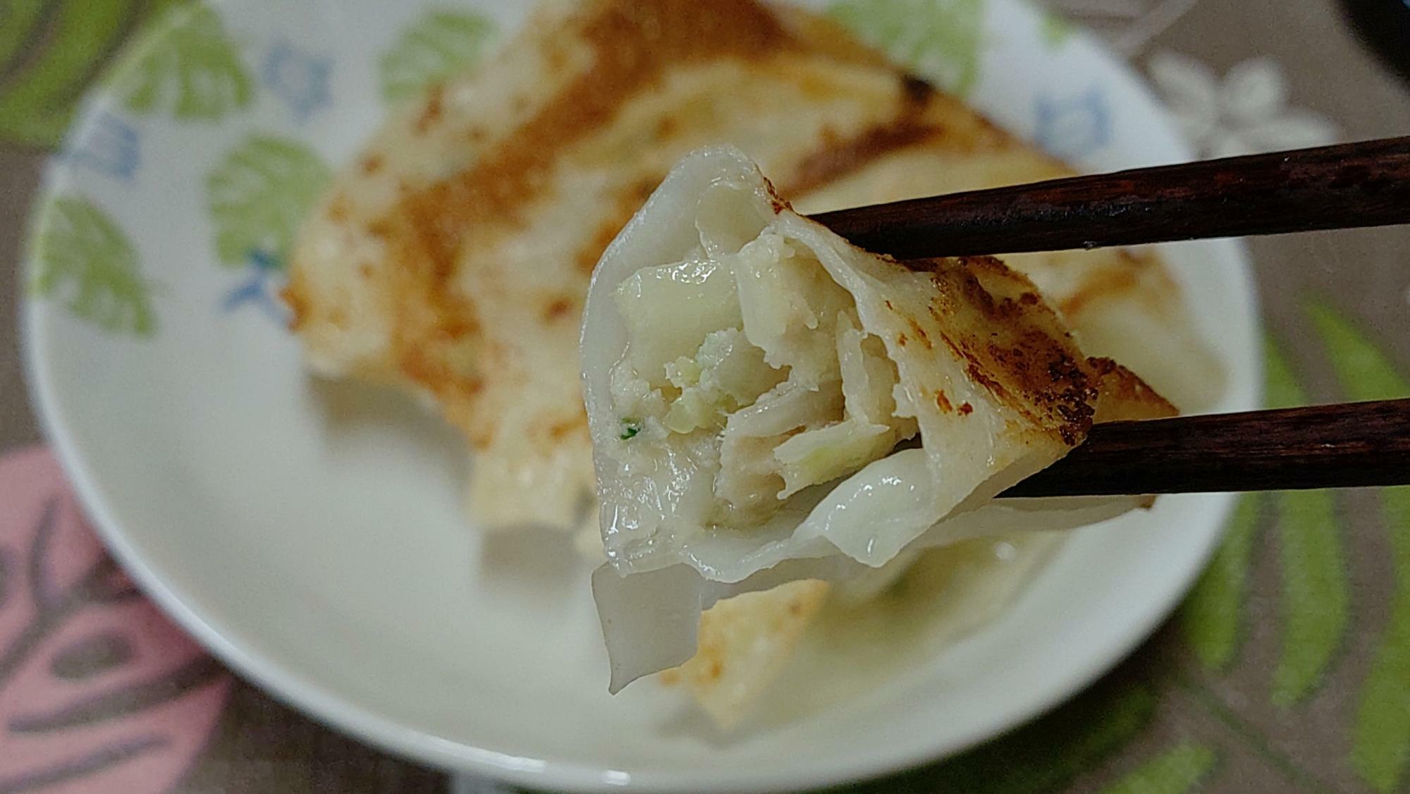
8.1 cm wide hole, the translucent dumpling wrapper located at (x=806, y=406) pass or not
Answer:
yes
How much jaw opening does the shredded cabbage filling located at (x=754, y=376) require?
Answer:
2.5 cm
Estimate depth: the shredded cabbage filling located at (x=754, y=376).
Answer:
15.1 cm
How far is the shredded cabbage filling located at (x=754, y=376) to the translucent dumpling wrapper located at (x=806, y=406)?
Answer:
0.6 cm
